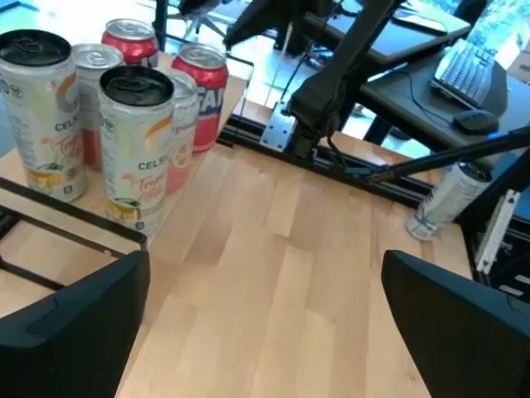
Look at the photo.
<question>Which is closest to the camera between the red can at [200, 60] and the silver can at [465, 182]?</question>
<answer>That's the red can.</answer>
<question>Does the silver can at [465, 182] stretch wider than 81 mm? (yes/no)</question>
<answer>No.</answer>
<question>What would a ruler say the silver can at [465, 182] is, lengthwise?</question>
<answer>around 157 mm</answer>
